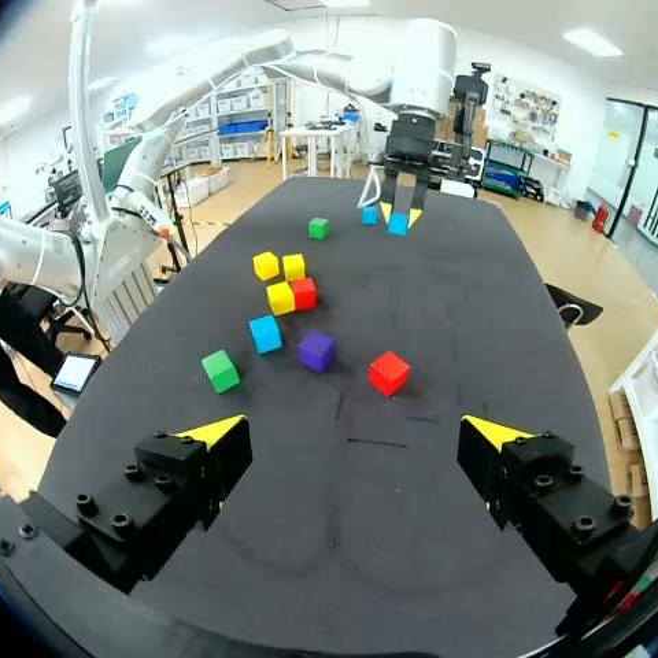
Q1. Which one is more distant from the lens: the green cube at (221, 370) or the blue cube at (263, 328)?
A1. The blue cube.

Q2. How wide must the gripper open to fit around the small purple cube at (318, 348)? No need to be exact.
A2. Approximately 4 centimetres.

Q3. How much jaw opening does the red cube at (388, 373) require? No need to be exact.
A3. Approximately 4 centimetres.

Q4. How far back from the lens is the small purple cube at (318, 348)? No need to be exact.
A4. Approximately 30 centimetres.

